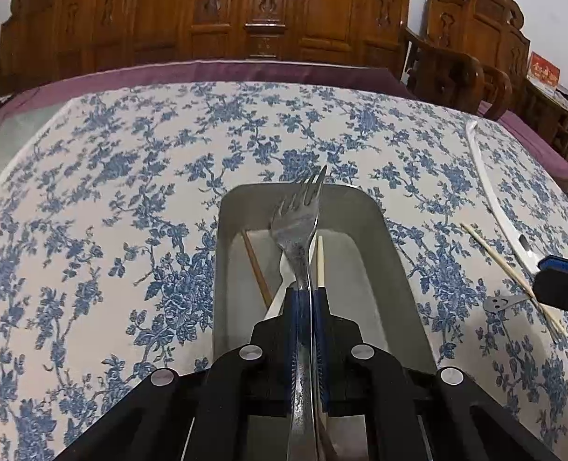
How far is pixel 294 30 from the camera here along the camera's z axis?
93.8cm

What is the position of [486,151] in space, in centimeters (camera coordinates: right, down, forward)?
(38.9, -15.3, 43.8)

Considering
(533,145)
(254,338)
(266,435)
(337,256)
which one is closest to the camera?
(254,338)

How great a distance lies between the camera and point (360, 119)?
1.440 ft

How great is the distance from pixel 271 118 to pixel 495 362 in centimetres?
41.6

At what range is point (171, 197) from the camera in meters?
0.281

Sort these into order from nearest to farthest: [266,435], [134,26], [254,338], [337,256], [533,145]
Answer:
1. [254,338]
2. [266,435]
3. [337,256]
4. [533,145]
5. [134,26]

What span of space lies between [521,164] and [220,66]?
0.969 m

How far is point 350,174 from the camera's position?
13.03 inches

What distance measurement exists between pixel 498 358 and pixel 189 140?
0.427m

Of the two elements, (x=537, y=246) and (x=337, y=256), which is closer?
(x=337, y=256)

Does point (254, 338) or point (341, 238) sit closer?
point (254, 338)

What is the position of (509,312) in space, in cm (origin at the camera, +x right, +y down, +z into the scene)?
(22.4, 8.5, 21.3)

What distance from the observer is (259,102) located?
1.462 feet

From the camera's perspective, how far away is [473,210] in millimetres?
311

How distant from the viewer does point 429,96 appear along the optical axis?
31.61 inches

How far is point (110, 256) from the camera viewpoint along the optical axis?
0.226 metres

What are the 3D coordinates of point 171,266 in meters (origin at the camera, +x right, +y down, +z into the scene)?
(-0.094, 0.030, 0.226)

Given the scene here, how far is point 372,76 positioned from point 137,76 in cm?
88.2

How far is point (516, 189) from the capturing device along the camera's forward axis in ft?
1.194

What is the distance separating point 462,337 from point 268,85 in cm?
51.4

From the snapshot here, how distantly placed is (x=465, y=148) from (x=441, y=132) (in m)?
0.057

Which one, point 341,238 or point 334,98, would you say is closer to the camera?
point 341,238
